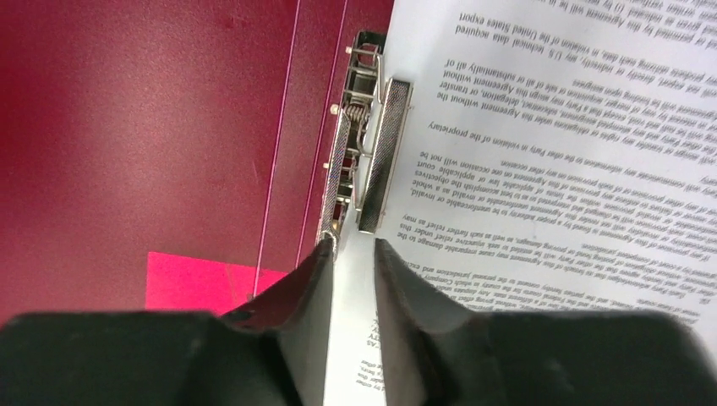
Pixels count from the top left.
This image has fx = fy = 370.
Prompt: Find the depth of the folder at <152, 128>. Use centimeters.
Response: 16.0cm

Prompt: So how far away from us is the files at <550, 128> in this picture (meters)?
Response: 0.159m

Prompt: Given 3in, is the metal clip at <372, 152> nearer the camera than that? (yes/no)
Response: No

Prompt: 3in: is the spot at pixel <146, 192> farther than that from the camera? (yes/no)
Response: Yes

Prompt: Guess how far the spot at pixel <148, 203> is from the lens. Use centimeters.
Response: 17.1cm

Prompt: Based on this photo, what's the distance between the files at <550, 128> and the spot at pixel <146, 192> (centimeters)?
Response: 18.5cm

